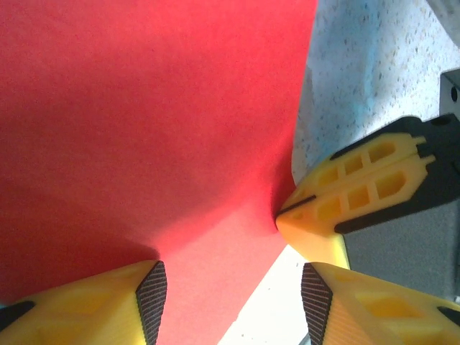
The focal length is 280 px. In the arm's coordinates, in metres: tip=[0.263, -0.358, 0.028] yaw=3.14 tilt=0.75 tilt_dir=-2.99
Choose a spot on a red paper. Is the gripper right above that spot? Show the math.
Red paper: pixel (149, 111)
Spot straight below the gripper: (203, 251)
Offset right in the picture ≈ -0.017 m
Offset up in the picture ≈ 0.054 m
Picture right, in the arm's axes = (cos(yaw), sin(yaw)) = (cos(3.14), sin(3.14)) = (-1.000, 0.002)
Picture up, in the arm's axes = (-sin(yaw), cos(yaw)) = (-0.002, -1.000)
Move = offset right × picture right + offset up × picture up = -0.017 × (-1.000, 0.002) + 0.054 × (-0.002, -1.000) = (0.017, -0.054) m
New position = tip + move = (0.263, -0.358) + (0.017, -0.054) = (0.280, -0.412) m
Distance to move = √(0.017² + (-0.054)²) = 0.057 m
Lined up (within 0.02 m)? 0.057 ≥ 0.02, so no
